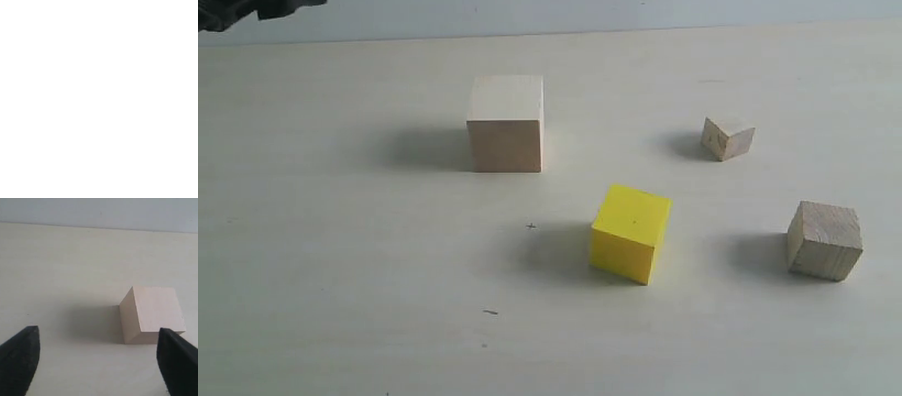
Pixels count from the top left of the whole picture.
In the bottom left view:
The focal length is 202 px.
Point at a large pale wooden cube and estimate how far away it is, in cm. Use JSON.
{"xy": [152, 314], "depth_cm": 32.3}
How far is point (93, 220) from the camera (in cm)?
49.3
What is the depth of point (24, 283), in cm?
38.6
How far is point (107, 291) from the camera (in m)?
0.419
